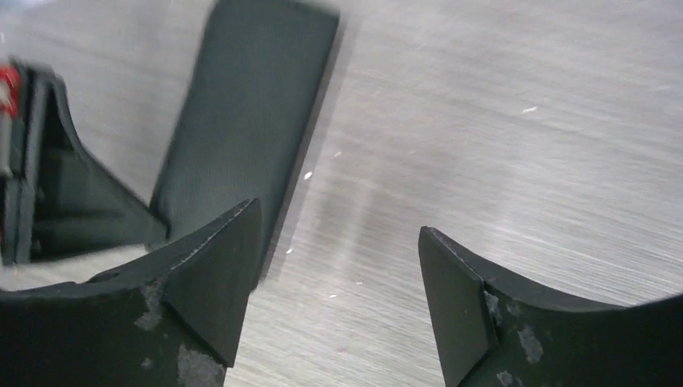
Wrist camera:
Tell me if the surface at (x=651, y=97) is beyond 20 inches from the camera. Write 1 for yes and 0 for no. 0
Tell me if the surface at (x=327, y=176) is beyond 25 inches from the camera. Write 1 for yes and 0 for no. 0
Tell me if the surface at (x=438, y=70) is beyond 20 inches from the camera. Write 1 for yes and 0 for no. 0
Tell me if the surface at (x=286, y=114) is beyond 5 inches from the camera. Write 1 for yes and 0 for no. 1
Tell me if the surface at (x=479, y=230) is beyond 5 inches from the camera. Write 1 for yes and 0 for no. 1
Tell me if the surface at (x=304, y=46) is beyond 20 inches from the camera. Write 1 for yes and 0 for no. 0
